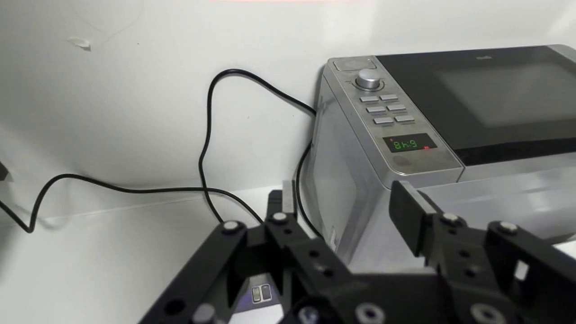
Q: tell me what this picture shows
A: a black gripper is in front of a silver microwave on a white surface, with black cables running along a white wall.
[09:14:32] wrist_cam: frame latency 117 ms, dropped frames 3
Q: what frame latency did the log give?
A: the frame latency was 117 ms.
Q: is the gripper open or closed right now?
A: the gripper is open, with a gap between its two fingers.
Q: how far away is the flat white countertop @ (x=135, y=112) from the camera in this shot
Measure in mm. Digits only.
A: 477
Q: What is the depth value of the surface at (x=531, y=245), in mm? Digits only.
A: 105
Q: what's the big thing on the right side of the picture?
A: a silver microwave with a dark door
Q: From the camera's point of view, is the surface at (x=365, y=243) more than 810 mm away?
A: No.
Q: ok so the surface at (x=206, y=209) and the boxy silver microwave @ (x=346, y=179), which one is further away from the camera in this shot
A: surface at (x=206, y=209)
